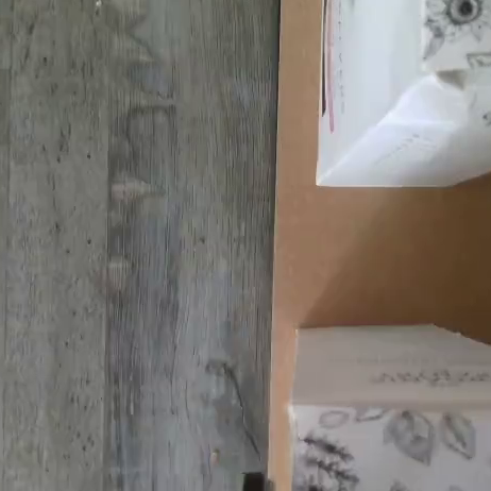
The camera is 14.8 inches above the floor.
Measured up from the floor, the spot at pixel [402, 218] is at 2.9 inches.
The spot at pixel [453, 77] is 10.0 inches above the floor.
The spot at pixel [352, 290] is 2.9 inches above the floor.
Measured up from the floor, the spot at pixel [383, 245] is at 2.9 inches.
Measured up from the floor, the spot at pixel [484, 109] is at 9.5 inches.
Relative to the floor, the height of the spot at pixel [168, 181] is 0.0 inches.
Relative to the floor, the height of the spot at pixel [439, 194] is 3.0 inches.
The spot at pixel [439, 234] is 3.0 inches above the floor.
